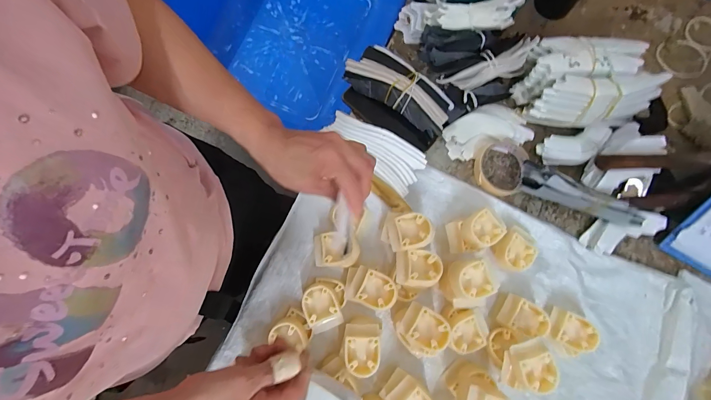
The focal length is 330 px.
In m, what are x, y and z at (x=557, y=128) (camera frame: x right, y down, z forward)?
(0.333, -0.119, 0.546)

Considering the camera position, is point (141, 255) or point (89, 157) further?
point (141, 255)

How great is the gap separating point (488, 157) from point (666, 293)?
32.6 cm

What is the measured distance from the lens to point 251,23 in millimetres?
871

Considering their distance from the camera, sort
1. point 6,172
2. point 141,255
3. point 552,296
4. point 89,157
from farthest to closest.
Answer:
1. point 552,296
2. point 141,255
3. point 89,157
4. point 6,172

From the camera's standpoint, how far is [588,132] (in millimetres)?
535

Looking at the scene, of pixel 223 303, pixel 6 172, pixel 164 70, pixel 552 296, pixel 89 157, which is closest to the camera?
pixel 6 172

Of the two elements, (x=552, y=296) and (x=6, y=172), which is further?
(x=552, y=296)

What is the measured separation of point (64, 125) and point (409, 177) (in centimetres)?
41.5

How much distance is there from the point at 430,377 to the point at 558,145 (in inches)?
16.08

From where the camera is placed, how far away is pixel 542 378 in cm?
41.9

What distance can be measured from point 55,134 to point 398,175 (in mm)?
408

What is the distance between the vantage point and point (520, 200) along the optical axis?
0.536 metres

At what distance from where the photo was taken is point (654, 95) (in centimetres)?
51.8

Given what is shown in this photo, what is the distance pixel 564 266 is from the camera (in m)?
0.504

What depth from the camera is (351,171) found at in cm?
31.5

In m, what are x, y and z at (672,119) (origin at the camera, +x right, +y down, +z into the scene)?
(0.554, -0.140, 0.577)

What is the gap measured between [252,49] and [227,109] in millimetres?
635

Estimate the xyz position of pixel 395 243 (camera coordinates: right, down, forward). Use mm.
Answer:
(57, 62, 469)

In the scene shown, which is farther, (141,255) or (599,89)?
(599,89)

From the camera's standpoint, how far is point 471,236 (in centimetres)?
46.4

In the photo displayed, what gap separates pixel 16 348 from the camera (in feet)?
0.540

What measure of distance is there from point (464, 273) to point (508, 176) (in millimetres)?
204
